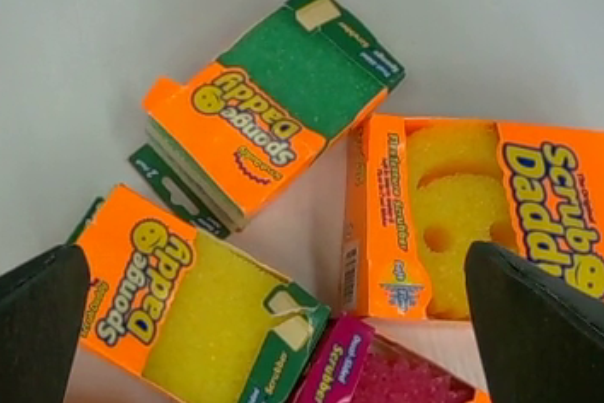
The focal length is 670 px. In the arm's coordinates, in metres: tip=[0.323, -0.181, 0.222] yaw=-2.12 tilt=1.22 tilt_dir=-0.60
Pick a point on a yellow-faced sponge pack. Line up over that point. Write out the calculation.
Yellow-faced sponge pack: at (217, 328)
Where the gripper would land: (233, 338)
Error right in the image ~ -0.007 m
Error up in the image ~ 0.004 m
Image right, in the arm's axes = (cos(yaw), sin(yaw)) = (cos(-2.12), sin(-2.12)) = (-0.522, -0.853)
Image up, in the arm's axes = (-sin(yaw), cos(yaw)) = (0.853, -0.522)
Move = error right * image right + error up * image up = -0.007 * (-0.522, -0.853) + 0.004 * (0.853, -0.522) = (0.007, 0.004) m
Target = tip + move = (0.323, -0.181) + (0.007, 0.004) = (0.330, -0.177) m
Length of the move = sqrt(0.007**2 + 0.004**2) = 0.008 m
Lined up to begin with (within 0.02 m)? 0.008 < 0.02, so yes
